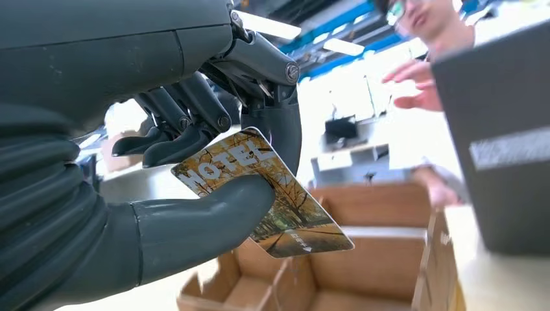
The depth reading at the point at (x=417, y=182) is 22 cm.
